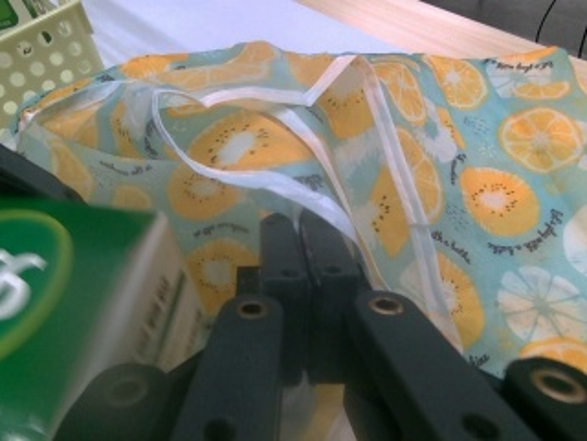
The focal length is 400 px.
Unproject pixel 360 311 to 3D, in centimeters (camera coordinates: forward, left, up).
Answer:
(7.2, -1.2, -1.6)

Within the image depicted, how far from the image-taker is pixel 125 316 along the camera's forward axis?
0.092 m

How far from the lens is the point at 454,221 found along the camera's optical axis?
22.7 centimetres

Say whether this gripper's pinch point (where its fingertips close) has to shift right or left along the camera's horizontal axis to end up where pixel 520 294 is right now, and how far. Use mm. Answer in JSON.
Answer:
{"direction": "right", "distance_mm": 111}

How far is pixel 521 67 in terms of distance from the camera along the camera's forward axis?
11.39 inches

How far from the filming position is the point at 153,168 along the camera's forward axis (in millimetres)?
180

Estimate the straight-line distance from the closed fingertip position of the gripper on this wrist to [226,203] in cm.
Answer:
6.6

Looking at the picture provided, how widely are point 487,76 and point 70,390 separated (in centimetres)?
30.7

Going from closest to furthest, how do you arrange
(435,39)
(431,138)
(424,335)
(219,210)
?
(424,335), (219,210), (431,138), (435,39)

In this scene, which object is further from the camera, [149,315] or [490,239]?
[490,239]

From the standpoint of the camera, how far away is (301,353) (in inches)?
3.20

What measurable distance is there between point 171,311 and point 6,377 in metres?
0.042

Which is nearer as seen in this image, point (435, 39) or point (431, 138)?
point (431, 138)

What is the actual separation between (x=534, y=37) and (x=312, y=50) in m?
1.360

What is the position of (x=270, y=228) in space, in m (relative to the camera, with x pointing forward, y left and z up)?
(0.106, 0.006, -0.002)

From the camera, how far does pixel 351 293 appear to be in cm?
8.3

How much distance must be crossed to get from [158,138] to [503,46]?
1.040 ft

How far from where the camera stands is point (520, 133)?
26.0 centimetres

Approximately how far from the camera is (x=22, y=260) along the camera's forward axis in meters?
0.108

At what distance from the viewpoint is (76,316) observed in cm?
9.7

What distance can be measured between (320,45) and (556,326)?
0.265 meters

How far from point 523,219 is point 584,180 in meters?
0.045

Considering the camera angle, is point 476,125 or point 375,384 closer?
point 375,384

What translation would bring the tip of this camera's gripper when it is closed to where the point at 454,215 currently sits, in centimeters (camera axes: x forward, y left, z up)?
(11.6, -8.9, 1.1)

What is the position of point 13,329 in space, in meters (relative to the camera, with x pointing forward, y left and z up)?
(0.095, 0.072, -0.028)

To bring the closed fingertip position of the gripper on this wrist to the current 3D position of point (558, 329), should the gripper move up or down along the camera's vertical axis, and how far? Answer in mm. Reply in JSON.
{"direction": "down", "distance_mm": 42}

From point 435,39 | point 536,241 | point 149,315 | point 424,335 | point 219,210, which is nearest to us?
point 424,335
